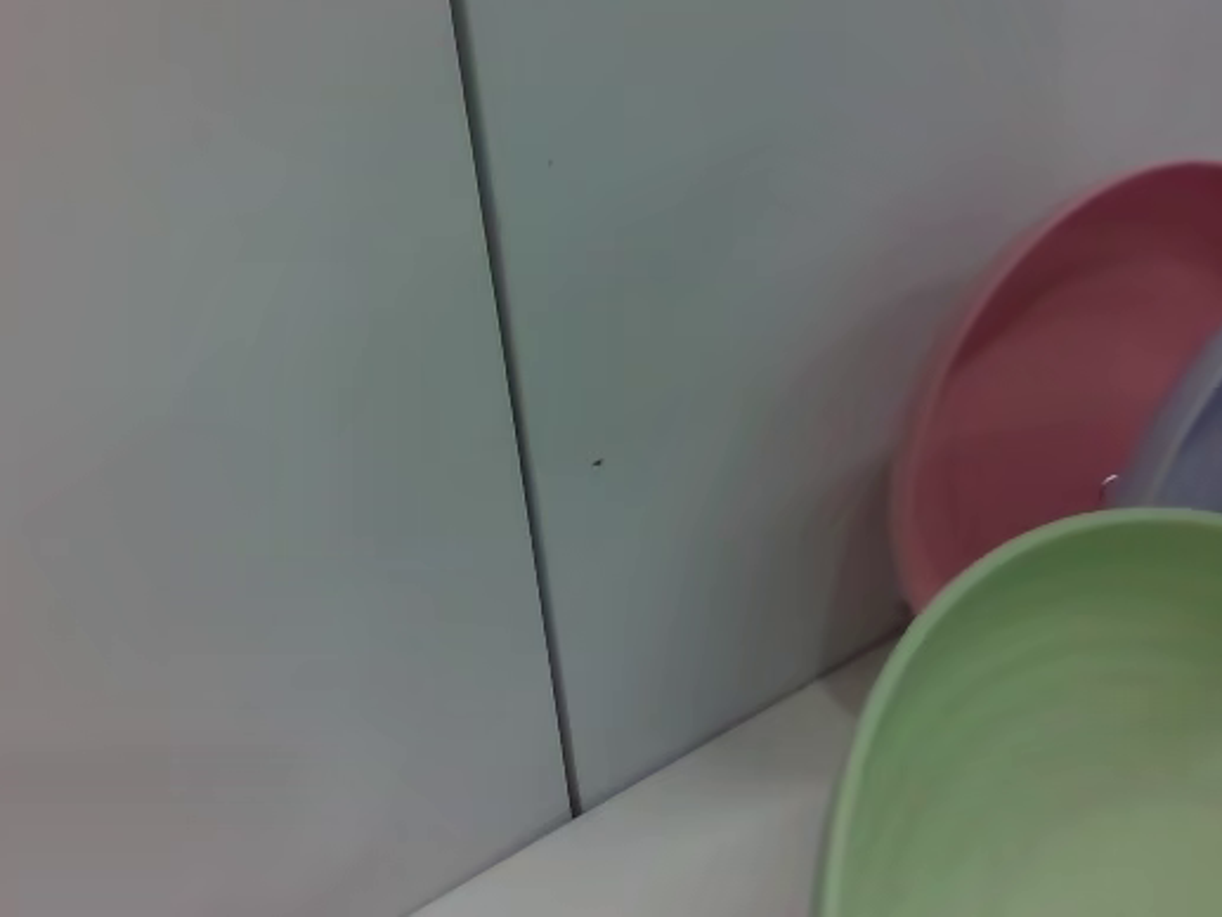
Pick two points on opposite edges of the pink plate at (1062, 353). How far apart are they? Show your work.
True size ≈ 17.1 cm
Opposite edges: (902, 592), (1205, 163)
Size in the image = √((1205 − 902)² + (592 − 163)²) = 525 px
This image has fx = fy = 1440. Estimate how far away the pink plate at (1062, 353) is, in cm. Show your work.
Depth = focal length × true size ÷ size in the image = 1440 × 17.1 ÷ 525 = 46.9 cm
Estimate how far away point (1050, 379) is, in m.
0.507
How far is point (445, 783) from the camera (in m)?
0.474
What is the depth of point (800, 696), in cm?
55.0
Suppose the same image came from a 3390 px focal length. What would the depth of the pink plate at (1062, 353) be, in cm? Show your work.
Depth = focal length × true size ÷ size in the image = 3390 × 17.1 ÷ 525 = 110.4 cm
